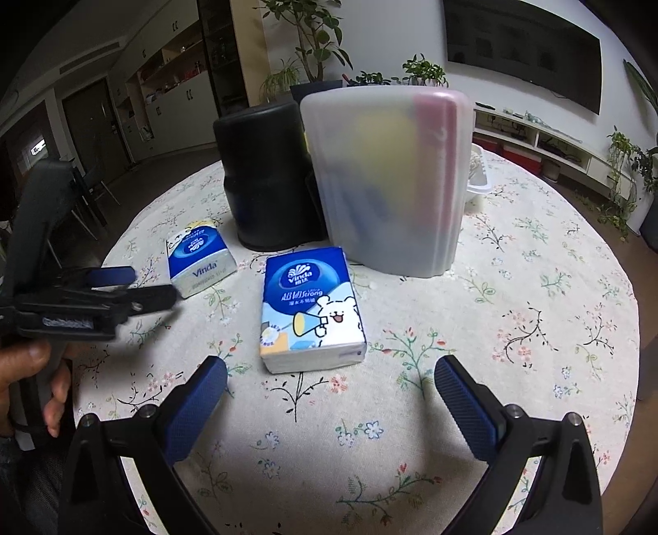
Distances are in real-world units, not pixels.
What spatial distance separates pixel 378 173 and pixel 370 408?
0.408 ft

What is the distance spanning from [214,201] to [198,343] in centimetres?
21.0

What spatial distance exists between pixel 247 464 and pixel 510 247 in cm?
24.9

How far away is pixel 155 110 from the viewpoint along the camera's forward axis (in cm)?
219.9

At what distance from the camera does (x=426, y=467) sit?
89 millimetres

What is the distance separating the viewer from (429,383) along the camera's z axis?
11.8cm

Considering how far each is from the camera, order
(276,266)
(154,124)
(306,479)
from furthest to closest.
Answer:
1. (154,124)
2. (276,266)
3. (306,479)

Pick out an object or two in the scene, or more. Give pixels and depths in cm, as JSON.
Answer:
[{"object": "black cylinder", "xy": [263, 173], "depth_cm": 16.2}, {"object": "frosted plastic bin", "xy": [391, 181], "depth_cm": 12.9}]

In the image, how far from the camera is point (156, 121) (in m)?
2.326

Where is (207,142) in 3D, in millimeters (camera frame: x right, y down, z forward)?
(-1415, -1659, 2332)

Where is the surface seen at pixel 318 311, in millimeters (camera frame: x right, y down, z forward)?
(-6, 13, 125)

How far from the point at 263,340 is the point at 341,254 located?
7.3 cm

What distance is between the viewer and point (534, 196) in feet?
0.784

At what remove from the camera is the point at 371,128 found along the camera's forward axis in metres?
0.112

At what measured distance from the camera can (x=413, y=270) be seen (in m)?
0.166

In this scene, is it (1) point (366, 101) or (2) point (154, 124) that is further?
(2) point (154, 124)

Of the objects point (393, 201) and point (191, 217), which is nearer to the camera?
point (393, 201)

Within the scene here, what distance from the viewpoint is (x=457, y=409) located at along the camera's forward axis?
3.23 inches
